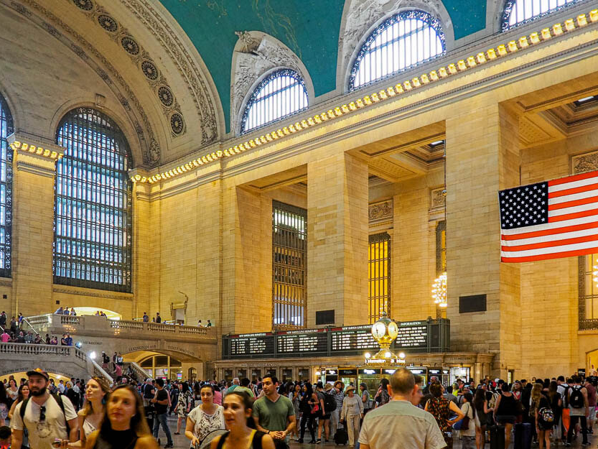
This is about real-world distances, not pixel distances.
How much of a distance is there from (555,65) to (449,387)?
12098 millimetres

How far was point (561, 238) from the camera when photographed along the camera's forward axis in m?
20.1

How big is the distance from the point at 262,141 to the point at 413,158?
6.77 m

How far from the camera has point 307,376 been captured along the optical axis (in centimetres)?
2693

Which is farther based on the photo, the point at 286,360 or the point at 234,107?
the point at 234,107

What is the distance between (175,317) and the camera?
116 ft

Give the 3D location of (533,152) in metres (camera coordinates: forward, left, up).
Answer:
(28.79, -9.05, 2.78)

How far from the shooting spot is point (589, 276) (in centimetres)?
2702

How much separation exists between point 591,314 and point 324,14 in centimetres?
1484

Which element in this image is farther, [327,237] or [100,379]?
[327,237]

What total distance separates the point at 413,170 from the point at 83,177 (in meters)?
16.0

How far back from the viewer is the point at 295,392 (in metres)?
18.2

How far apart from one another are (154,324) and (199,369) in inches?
115

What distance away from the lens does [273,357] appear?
28.4m

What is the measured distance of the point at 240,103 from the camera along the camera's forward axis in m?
33.3

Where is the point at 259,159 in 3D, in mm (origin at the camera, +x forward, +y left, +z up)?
(31659, 1693, 2769)

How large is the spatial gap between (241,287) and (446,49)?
13.5 metres

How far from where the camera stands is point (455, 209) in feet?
79.5

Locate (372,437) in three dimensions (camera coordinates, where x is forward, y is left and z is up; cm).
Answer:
(489, -48, -141)

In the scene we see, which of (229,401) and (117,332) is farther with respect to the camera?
(117,332)

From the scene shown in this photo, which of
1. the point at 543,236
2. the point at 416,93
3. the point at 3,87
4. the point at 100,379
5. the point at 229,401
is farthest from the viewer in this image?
the point at 3,87

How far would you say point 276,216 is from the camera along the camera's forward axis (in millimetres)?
37516

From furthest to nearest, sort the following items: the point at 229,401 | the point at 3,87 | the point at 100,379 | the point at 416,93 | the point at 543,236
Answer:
the point at 3,87 → the point at 416,93 → the point at 543,236 → the point at 100,379 → the point at 229,401
